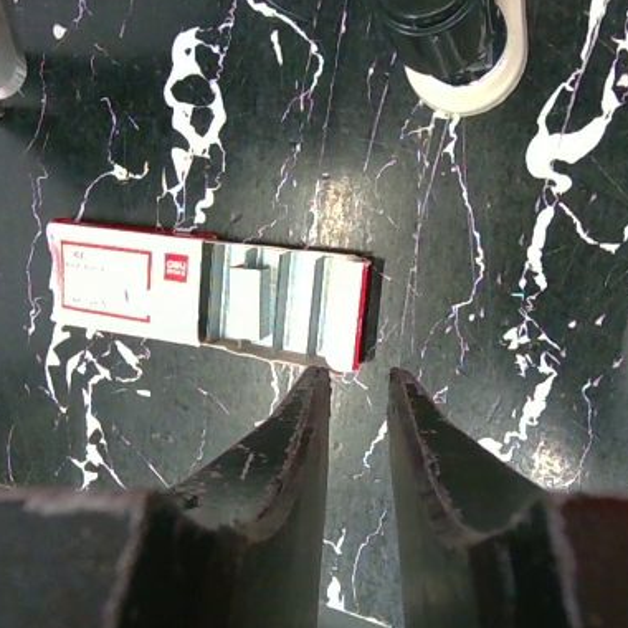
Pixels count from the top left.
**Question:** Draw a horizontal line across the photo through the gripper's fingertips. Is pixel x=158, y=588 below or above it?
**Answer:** below

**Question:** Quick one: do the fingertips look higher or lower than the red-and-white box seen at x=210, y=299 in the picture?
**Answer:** lower

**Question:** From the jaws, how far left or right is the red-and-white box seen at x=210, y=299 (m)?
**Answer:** left by 0.055 metres

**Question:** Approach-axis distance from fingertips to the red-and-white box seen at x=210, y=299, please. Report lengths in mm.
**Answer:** 70 millimetres

